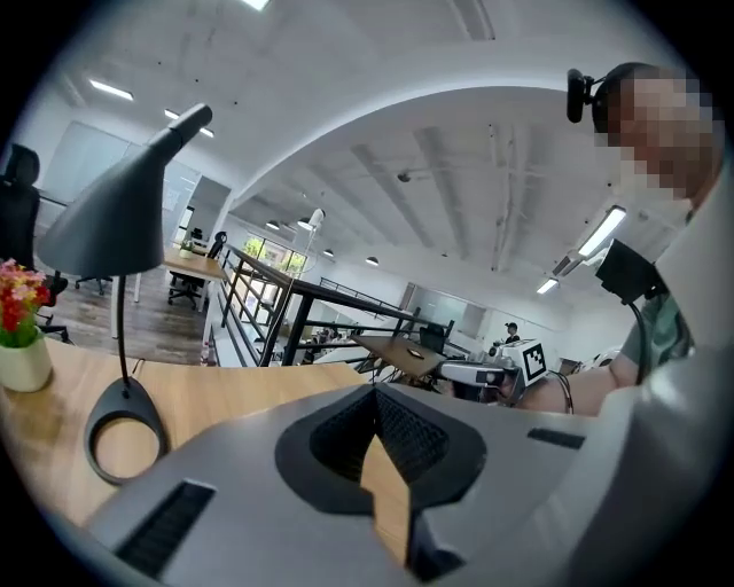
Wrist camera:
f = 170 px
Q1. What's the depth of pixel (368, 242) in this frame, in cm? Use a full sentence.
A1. Seen from the camera, pixel (368, 242) lies at a depth of 750.0 cm.

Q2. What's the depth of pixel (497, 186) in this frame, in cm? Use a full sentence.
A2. Seen from the camera, pixel (497, 186) lies at a depth of 227.8 cm.

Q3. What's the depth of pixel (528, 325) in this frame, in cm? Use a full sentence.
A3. Seen from the camera, pixel (528, 325) lies at a depth of 434.7 cm.

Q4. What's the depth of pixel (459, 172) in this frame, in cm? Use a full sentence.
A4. Seen from the camera, pixel (459, 172) lies at a depth of 246.2 cm.

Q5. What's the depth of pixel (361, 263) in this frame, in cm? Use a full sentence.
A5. Seen from the camera, pixel (361, 263) lies at a depth of 744.0 cm.

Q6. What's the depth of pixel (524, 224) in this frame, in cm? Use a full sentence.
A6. Seen from the camera, pixel (524, 224) lies at a depth of 259.5 cm.

